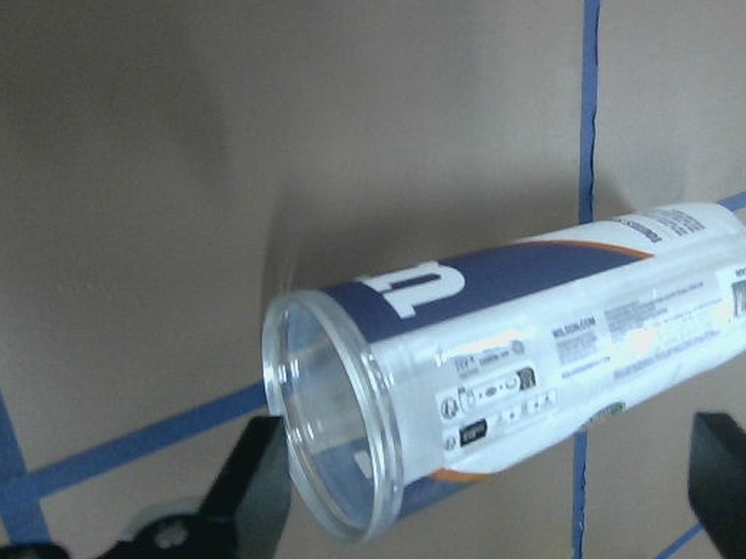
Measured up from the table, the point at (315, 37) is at 0.0cm.
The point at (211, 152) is 0.0cm above the table.
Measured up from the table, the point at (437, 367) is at 6.5cm.
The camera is 20.1cm above the table.
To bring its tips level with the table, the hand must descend 9.8cm.
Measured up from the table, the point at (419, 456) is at 7.2cm.
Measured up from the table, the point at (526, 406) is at 7.4cm.
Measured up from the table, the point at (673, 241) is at 5.8cm.
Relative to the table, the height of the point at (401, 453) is 7.1cm.
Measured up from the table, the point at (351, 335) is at 5.2cm.
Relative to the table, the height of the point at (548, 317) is 6.5cm.
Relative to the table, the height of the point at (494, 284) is 5.2cm.
